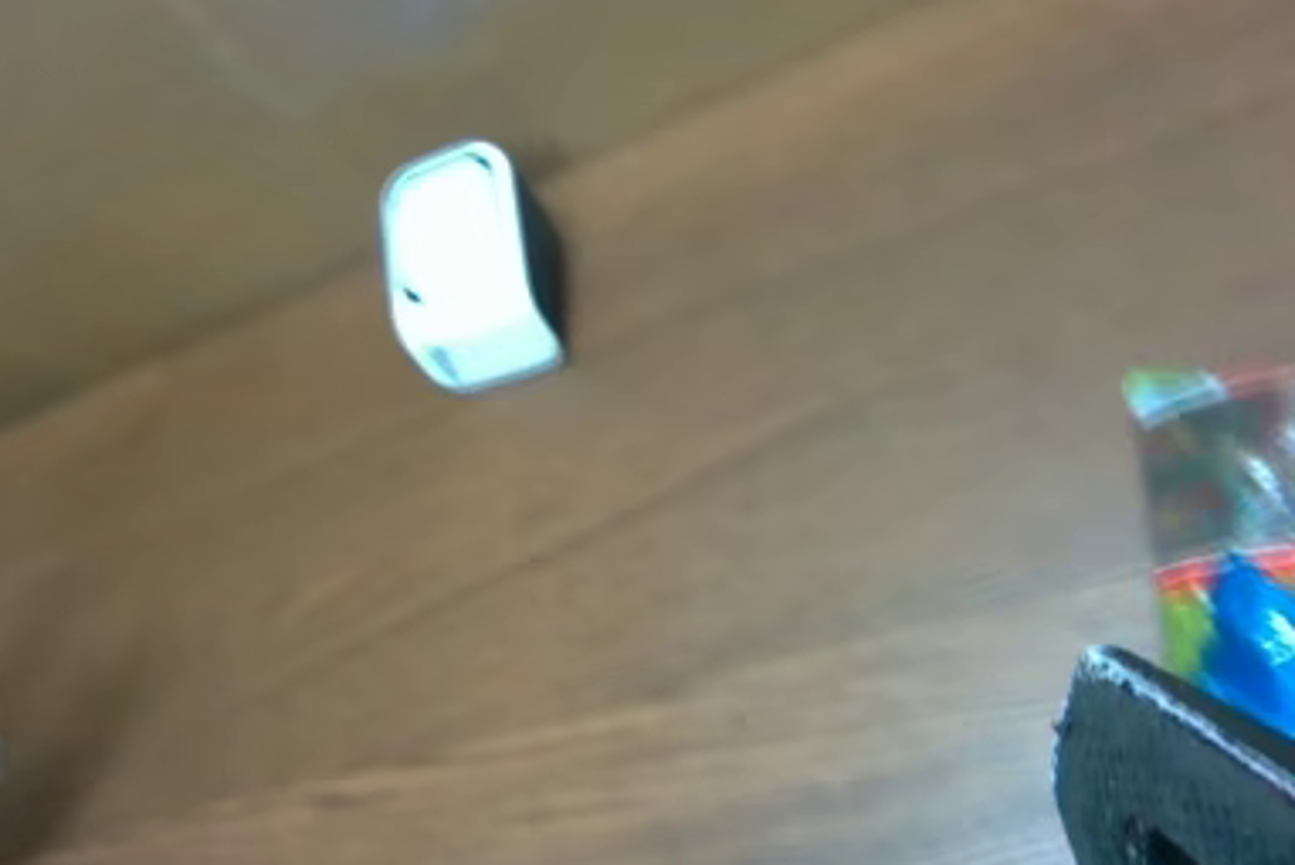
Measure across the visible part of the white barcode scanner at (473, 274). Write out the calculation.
True span ≈ 14.7 cm
Edges: (457, 146), (487, 385)
Apparent span = √((487 − 457)² + (385 − 146)²) = 241 px
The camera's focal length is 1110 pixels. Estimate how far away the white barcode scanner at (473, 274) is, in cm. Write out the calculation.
Depth = focal length × true span / apparent span = 1110 × 14.7 / 241 = 67.7 cm
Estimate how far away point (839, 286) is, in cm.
58.8
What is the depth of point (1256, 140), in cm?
51.2
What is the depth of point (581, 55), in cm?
70.1
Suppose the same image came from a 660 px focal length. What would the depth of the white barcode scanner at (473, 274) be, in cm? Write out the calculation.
Depth = focal length × true span / apparent span = 660 × 14.7 / 241 = 40.3 cm
